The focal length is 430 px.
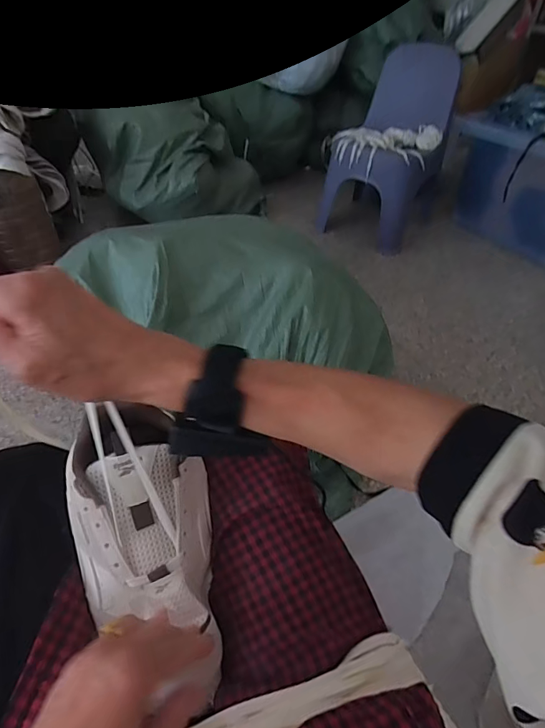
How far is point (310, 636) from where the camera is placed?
0.340 metres

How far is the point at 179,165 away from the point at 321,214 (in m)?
0.555

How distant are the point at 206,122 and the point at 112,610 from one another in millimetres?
1495

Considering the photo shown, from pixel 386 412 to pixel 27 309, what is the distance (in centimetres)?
21.1

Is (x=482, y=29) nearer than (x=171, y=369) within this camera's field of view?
No

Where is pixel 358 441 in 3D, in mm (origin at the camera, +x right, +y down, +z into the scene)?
(51, 46, 257)

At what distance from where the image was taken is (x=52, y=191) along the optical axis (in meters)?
1.319

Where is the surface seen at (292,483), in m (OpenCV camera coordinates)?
(0.019, 0.113, 0.408)

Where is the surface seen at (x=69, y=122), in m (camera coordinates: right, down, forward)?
(-0.628, -0.747, 1.338)

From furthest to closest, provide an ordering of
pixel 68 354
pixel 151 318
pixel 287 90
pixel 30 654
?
pixel 287 90
pixel 151 318
pixel 30 654
pixel 68 354

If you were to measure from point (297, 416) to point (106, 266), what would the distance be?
0.726 meters

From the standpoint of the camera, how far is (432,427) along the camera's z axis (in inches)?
9.55

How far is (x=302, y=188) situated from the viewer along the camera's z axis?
77.88 inches

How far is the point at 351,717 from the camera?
0.266 m

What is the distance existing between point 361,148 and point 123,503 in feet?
4.666

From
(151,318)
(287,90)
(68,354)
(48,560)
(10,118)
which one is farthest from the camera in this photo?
(287,90)

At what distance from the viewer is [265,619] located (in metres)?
0.352

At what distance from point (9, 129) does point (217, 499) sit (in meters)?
1.207

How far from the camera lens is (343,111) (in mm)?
1943

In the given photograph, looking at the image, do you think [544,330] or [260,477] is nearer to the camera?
[260,477]

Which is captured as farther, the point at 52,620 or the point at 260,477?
the point at 260,477

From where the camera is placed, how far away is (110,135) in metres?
1.327

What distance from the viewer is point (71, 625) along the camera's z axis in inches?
12.93
